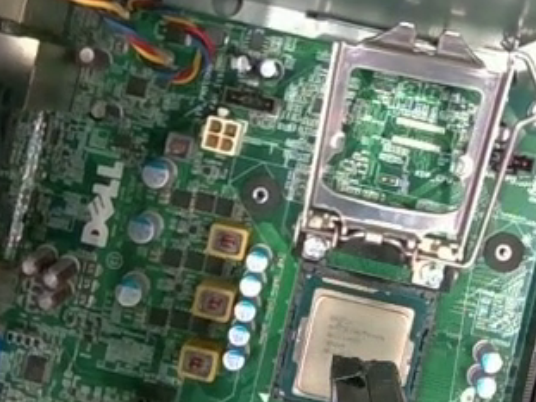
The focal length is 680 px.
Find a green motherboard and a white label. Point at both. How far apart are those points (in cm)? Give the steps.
Green motherboard: at (116, 370), depth ~ 20.7 cm
White label: at (102, 209), depth ~ 20.8 cm
Gap in the image plane ~ 4.9 cm
Depth gap = 20.8 - 20.7 = 0.1 cm
Total distance = sqrt(gap in the image plane**2 + depth gap**2) = sqrt(4.9**2 + 0.1**2) = 4.9 cm
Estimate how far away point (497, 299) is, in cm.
20.6
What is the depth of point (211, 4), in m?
0.217
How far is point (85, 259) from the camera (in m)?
0.207
